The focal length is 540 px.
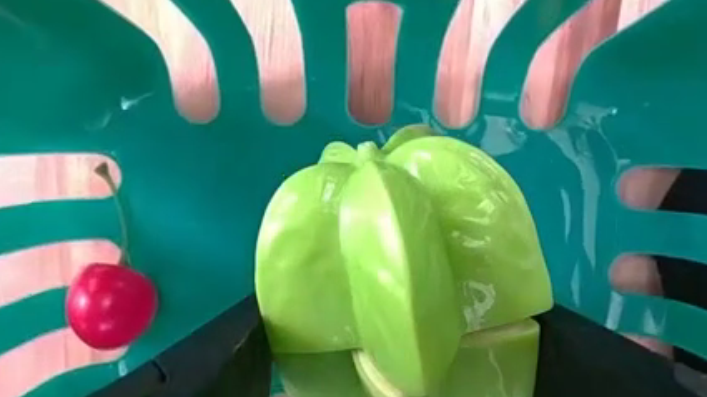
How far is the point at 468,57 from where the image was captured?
16.1 cm

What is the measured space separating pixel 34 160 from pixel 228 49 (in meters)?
0.067

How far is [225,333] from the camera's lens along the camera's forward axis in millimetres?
83

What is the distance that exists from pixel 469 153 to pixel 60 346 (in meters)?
0.145

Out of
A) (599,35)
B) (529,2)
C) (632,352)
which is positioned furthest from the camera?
(599,35)

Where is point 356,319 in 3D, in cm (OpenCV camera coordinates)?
(0.1, 2.0, 9.0)

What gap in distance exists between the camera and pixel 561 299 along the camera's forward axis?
0.566 feet

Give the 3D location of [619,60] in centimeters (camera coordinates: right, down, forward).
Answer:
(7.0, -3.6, 14.4)

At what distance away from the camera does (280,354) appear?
0.096 meters

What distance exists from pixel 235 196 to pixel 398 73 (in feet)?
0.206

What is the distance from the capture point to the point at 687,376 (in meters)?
0.070

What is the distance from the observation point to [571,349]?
0.082 metres

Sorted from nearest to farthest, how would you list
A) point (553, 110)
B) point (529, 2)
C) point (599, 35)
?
point (529, 2) → point (599, 35) → point (553, 110)

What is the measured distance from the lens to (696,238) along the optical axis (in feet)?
0.506

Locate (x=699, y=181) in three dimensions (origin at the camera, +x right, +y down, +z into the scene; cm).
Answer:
(9.9, -0.5, 15.3)

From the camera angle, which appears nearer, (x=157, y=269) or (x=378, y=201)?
(x=378, y=201)

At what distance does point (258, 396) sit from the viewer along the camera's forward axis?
0.293 feet

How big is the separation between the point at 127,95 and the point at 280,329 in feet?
0.333

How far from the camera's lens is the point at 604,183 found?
6.58 inches

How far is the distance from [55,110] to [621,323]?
181 mm

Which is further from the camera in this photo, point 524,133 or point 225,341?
point 524,133

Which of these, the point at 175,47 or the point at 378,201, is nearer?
the point at 378,201
